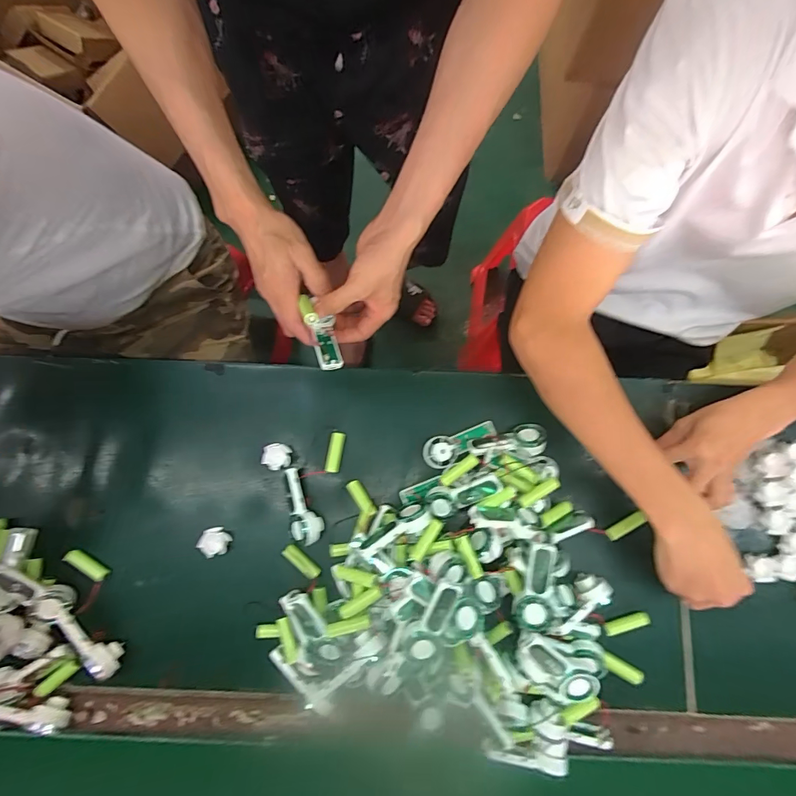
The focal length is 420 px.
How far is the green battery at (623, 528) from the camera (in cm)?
52.2
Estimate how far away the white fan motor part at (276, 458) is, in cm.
54.0
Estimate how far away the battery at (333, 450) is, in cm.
54.4
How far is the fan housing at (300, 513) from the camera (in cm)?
51.6
